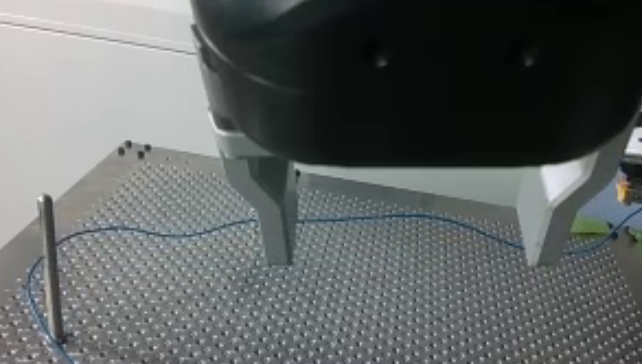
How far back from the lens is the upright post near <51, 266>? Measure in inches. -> 24.4 inches
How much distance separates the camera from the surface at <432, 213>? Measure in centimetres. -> 99.2 centimetres
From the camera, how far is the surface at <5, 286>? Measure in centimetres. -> 72.4 centimetres
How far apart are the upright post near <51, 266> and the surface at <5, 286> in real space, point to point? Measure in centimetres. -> 14.3 centimetres
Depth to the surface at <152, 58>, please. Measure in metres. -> 1.513 metres
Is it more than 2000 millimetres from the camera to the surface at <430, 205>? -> No
